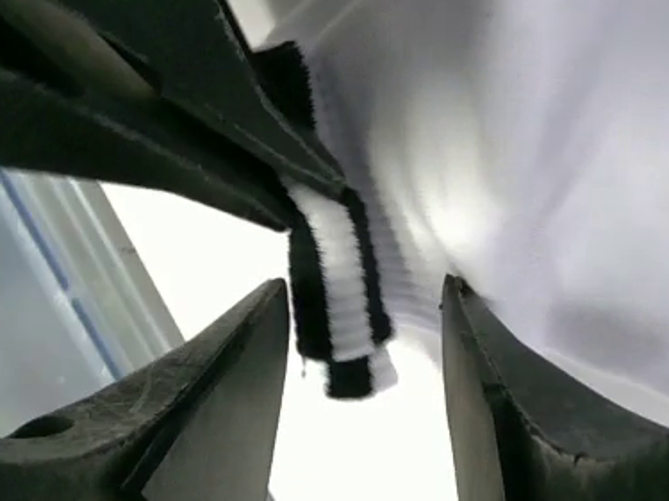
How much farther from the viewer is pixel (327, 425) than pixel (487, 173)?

9.8cm farther.

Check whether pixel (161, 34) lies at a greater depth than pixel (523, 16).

nope

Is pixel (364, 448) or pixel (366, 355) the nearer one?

Pixel (366, 355) is closer to the camera.

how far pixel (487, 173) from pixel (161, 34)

7.5cm or so.

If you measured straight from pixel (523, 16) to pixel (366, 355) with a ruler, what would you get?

Close to 8.0cm.

